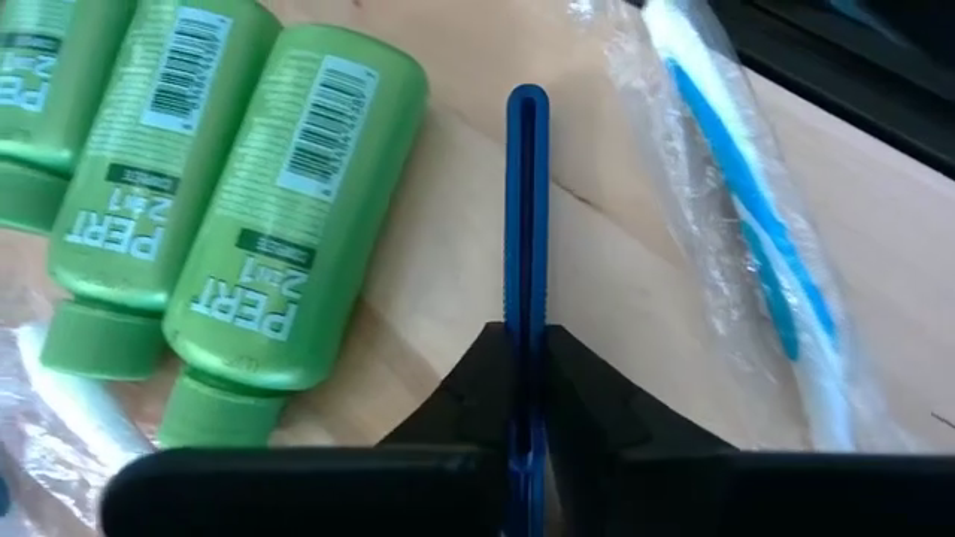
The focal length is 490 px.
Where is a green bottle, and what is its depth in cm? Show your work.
Location: (273, 273)
Edge pixels: (206, 219), (363, 277)
Size in pixels = √((363 - 206)² + (277 - 219)²) = 167 px
Real size ≈ 3.2 cm
Distance from the camera = focal length · real size / size in pixels = 490 · 3.2 / 167 = 9.4 cm
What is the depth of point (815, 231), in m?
0.10
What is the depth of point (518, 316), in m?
0.10
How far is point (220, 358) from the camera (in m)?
0.09
